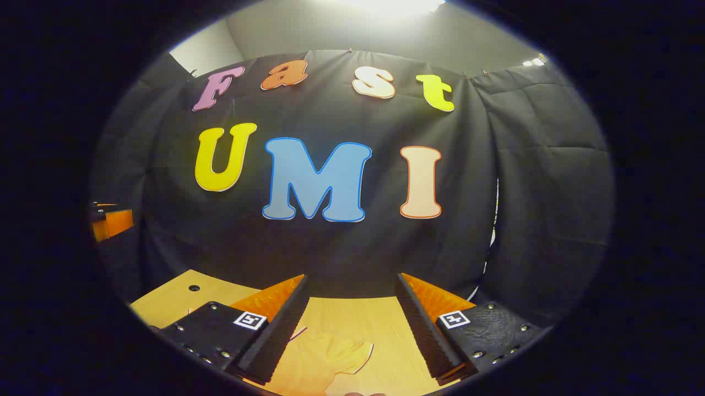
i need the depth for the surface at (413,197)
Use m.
Approximately 0.653 m.
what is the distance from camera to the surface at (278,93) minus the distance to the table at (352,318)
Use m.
Around 0.142 m deeper.
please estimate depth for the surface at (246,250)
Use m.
Depth: 0.581 m.
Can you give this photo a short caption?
Colourful cut-out letters hang on a black curtain in front of a two-fingered gripper.
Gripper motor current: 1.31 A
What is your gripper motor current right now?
My gripper motor current is 1.31 A.
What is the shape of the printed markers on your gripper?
Small squares
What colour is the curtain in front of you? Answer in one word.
Black
